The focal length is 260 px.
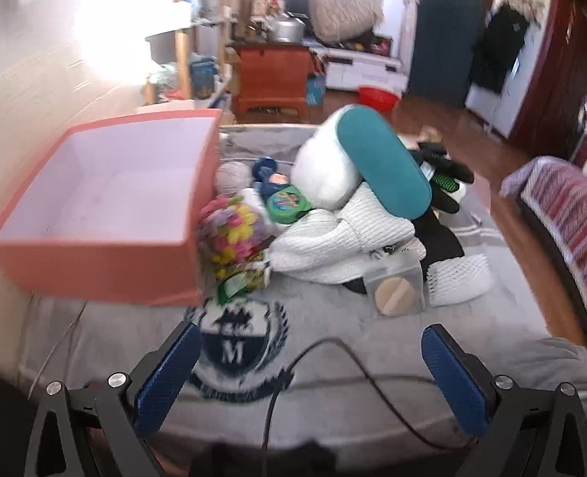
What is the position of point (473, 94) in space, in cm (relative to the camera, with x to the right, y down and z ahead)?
(195.3, -161.6, 210.6)

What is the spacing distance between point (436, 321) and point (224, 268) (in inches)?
11.21

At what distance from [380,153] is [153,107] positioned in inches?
27.26

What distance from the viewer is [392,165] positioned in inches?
11.00

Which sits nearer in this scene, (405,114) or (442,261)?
(442,261)

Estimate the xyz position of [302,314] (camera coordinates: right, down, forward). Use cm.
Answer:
(1.1, 9.3, 32.0)

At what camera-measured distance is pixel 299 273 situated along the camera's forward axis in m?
0.339

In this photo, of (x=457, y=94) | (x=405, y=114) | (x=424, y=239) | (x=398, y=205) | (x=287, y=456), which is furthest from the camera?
(x=457, y=94)

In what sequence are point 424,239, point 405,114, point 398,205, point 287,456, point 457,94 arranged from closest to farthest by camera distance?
point 287,456 → point 398,205 → point 424,239 → point 405,114 → point 457,94

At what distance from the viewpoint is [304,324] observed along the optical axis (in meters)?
0.310

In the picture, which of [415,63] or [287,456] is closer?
[287,456]

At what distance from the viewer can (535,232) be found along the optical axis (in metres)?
0.961

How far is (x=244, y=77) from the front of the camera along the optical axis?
4.355 feet

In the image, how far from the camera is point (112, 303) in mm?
298

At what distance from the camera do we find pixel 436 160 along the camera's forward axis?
0.997ft

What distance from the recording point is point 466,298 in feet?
1.003

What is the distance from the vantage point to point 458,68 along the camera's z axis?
192.2cm

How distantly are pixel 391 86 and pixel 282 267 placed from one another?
229.6 cm

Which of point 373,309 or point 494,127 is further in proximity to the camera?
point 494,127

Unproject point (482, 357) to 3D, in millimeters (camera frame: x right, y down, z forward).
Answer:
(256, 162, 267)

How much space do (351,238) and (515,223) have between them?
127.8cm

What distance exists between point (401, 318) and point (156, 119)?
500mm

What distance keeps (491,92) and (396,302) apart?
2.892m
